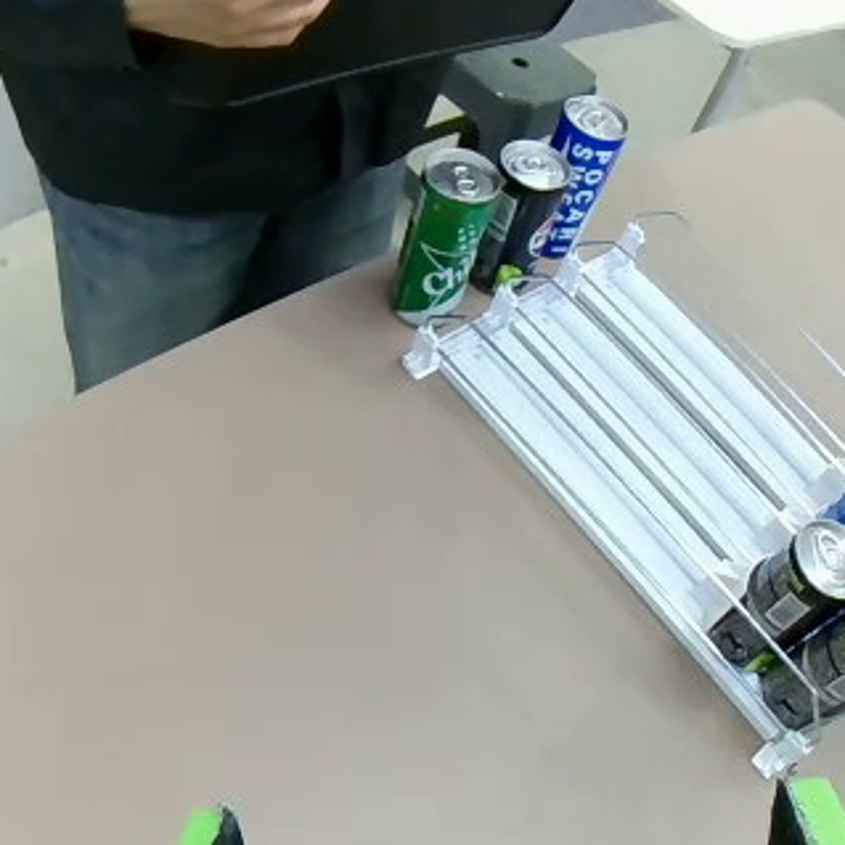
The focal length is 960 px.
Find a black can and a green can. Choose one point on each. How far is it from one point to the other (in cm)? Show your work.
Black can: pixel (822, 570), depth: about 51.8 cm
Green can: pixel (464, 181), depth: about 59.2 cm
Gap in the image plane: about 32.1 cm
Depth gap = 59.2 - 51.8 = 7.4 cm
Distance = sqrt(gap in the image plane^2 + depth gap^2) = sqrt(32.1^2 + 7.4^2) = 32.9 cm
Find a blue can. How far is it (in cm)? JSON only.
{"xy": [592, 125], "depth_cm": 64.5}
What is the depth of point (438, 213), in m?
0.60
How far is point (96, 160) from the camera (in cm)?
63.3
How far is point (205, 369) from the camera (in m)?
0.63
